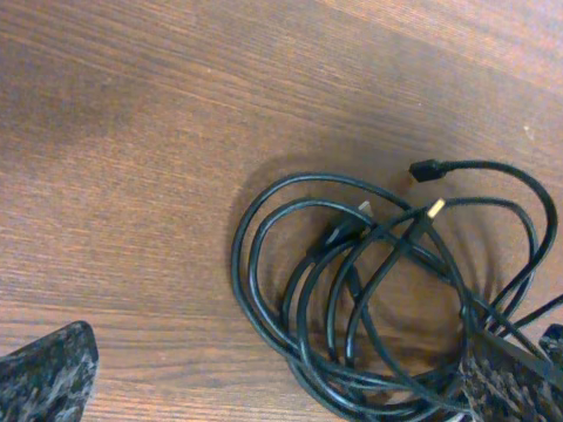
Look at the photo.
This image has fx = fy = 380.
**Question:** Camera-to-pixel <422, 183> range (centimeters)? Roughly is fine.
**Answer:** 28cm

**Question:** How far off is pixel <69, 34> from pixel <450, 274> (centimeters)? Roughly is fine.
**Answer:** 29cm

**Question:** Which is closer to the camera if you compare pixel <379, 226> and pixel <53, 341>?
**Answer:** pixel <53, 341>

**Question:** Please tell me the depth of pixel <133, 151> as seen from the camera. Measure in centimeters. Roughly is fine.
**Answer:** 23cm

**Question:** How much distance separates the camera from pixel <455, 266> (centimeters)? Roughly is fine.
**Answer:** 26cm

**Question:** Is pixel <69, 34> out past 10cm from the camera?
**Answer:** yep

